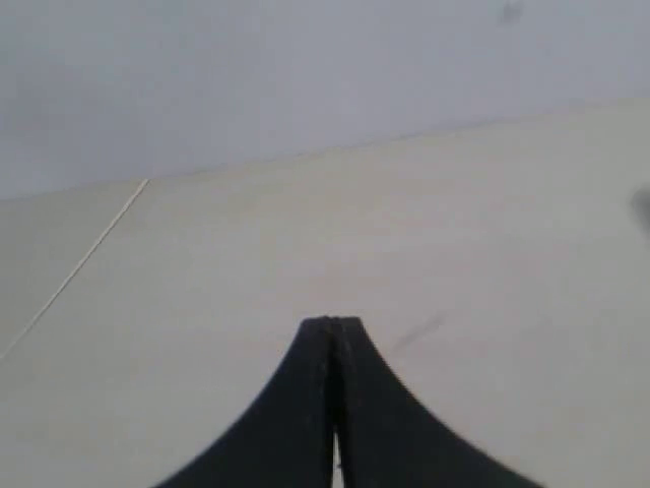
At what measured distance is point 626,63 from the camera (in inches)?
23.58

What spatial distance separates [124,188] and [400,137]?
15.68 inches

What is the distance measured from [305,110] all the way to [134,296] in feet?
1.042

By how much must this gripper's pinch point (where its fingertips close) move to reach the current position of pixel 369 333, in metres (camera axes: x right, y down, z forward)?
(0.033, 0.053, 0.258)

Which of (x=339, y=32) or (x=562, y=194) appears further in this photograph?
(x=339, y=32)

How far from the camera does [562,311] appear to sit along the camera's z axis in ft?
1.170

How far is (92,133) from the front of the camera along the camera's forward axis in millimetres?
696

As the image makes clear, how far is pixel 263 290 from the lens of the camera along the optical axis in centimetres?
45.0

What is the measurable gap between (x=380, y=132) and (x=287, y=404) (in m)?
0.609

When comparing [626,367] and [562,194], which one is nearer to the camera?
[626,367]

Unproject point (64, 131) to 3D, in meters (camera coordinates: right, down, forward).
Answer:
(-0.357, -0.124, 0.697)

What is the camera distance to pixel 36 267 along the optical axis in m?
0.580

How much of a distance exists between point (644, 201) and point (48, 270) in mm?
604

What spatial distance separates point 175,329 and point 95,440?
10.5cm

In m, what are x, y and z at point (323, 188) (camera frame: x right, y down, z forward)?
(0.001, -0.039, 0.587)

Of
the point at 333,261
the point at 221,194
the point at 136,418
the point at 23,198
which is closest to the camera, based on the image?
the point at 136,418

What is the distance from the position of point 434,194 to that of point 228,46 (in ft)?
1.013

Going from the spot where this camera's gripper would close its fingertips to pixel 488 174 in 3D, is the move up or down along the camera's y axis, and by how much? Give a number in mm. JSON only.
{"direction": "up", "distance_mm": 82}

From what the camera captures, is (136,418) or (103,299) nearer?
(136,418)

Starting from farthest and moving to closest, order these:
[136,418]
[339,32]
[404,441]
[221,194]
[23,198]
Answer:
[23,198] > [221,194] > [339,32] > [136,418] > [404,441]

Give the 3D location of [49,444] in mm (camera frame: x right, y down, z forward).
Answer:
(-192, 156, 354)

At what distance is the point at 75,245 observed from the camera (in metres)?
0.605

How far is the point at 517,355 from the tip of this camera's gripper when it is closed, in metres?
0.256

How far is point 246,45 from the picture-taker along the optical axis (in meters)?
0.609

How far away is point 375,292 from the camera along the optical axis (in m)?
0.415

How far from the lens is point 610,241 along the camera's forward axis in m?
0.403

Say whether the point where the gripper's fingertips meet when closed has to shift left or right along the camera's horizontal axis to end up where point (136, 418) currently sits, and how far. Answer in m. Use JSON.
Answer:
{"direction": "left", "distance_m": 0.134}
